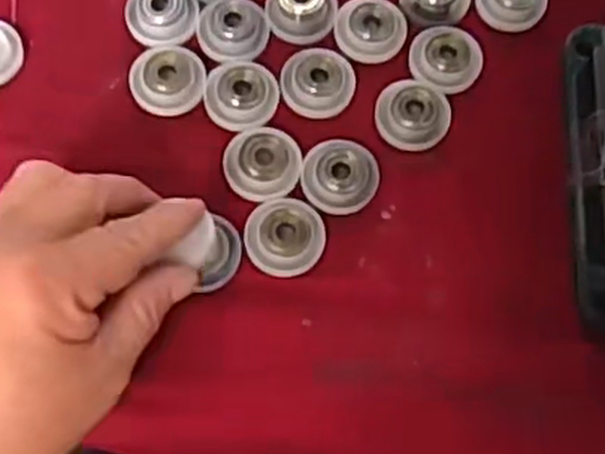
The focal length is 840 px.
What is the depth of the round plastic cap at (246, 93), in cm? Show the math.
Endpoints: (203, 97), (279, 97)
Real size ~ 3.4 cm
Apparent size = 279 - 203 = 76 px
Distance = focal length * real size / apparent size = 840 * 3.4 / 76 = 37.6 cm
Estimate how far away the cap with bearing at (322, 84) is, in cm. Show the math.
Endpoints: (280, 84), (356, 84)
Real size ~ 3.5 cm
Apparent size = 356 - 280 = 76 px
Distance = focal length * real size / apparent size = 840 * 3.5 / 76 = 38.7 cm
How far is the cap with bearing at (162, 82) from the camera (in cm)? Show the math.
Endpoints: (128, 82), (205, 82)
Real size ~ 3.5 cm
Apparent size = 205 - 128 = 77 px
Distance = focal length * real size / apparent size = 840 * 3.5 / 77 = 38.2 cm
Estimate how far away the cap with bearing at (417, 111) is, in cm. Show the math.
Endpoints: (374, 114), (451, 114)
Real size ~ 3.5 cm
Apparent size = 451 - 374 = 77 px
Distance = focal length * real size / apparent size = 840 * 3.5 / 77 = 38.2 cm
